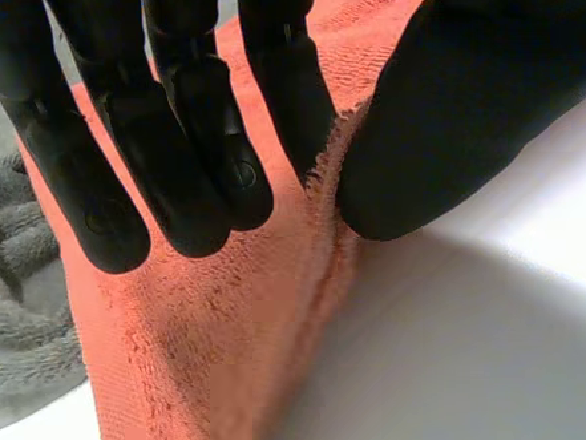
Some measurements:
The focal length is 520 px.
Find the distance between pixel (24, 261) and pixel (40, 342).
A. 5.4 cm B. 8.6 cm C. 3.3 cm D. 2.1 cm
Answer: B
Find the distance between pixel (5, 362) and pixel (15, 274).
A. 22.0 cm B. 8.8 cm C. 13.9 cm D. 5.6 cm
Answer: B
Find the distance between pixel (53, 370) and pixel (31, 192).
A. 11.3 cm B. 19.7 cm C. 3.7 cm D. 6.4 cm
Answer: B
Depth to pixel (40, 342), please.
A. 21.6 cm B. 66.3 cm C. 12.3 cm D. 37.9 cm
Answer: A
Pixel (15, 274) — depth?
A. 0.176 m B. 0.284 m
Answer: B
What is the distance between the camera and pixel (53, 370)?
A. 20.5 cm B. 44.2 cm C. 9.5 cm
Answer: A
